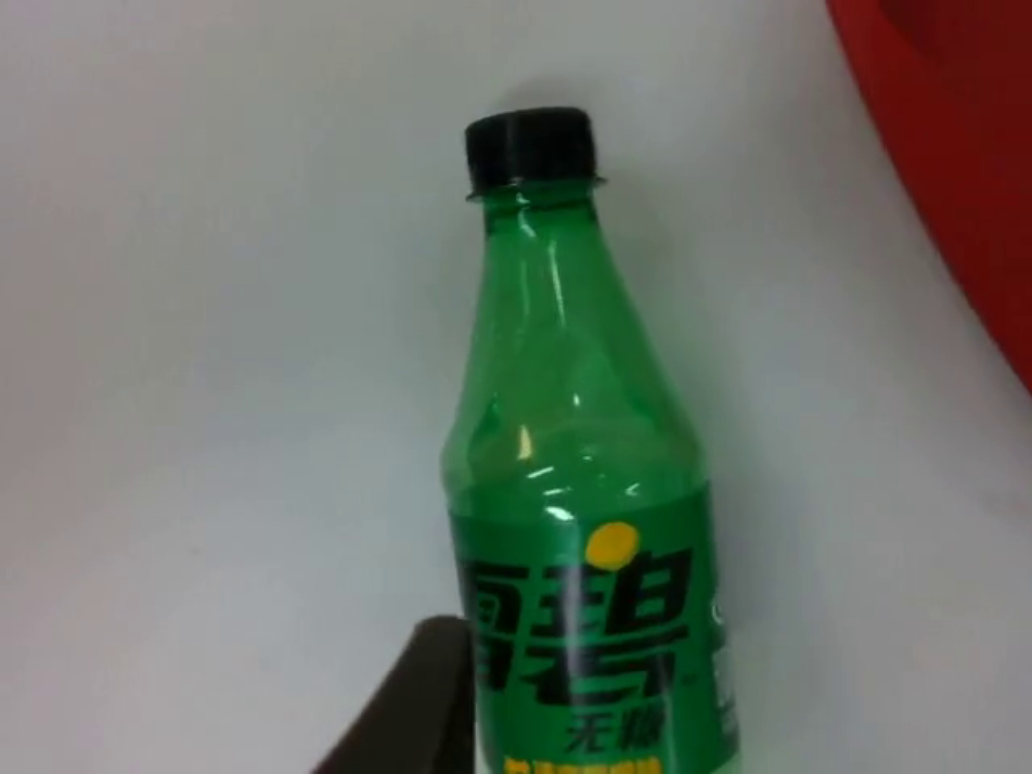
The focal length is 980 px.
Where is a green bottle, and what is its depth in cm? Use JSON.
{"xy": [574, 471], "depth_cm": 20.7}
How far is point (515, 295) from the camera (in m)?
0.216
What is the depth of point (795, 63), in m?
0.249
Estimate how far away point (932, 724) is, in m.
0.266
